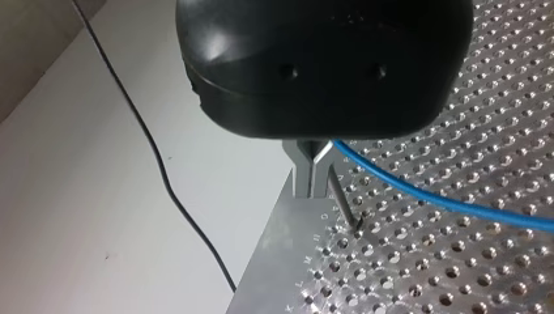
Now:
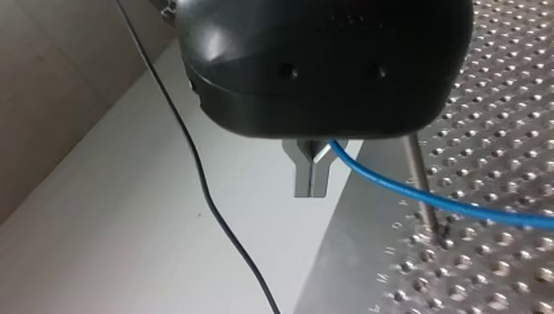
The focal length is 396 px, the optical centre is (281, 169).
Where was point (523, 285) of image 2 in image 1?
[407, 271]
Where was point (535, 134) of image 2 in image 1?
[440, 141]
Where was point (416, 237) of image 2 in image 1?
[337, 227]
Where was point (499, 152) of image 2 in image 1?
[410, 156]
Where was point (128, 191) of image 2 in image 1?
[97, 134]
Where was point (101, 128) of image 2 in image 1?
[63, 65]
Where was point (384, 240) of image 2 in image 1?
[313, 228]
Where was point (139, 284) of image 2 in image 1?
[113, 226]
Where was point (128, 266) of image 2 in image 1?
[102, 208]
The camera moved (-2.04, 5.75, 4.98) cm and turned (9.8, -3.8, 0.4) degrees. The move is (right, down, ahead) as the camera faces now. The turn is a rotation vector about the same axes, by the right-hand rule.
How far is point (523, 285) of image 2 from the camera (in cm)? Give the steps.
In image 1: (407, 271)
Lens distortion: small
Corrected for the turn = (407, 271) rotated by (-9.8, 3.8, -0.4) degrees = (447, 350)
Disparity in x = 447 - 523 = -76 px
Pixels from centre = 447 - 281 = 166 px
Depth = (focal length * move right - pixels from centre * move ahead) / disparity = (396 * (-2.04) - 166 * 4.98) / (-76) = (-807.84 - 826.68) / (-76) = -1634.52 / (-76) = 21.5 cm
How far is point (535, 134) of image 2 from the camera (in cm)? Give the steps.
In image 1: (440, 141)
Lens distortion: small
Corrected for the turn = (440, 141) rotated by (-9.8, 3.8, -0.4) degrees = (472, 208)
Disparity in y = 208 - 134 = 74 px
Pixels from centre = 208 - 169 = 39 px
Depth = (focal length * move down - pixels from centre * move ahead) / disparity = (396 * 5.75 - 39 * 4.98) / 74 = (2277 - 194.22) / 74 = 2082.78 / 74 = 28.1 cm
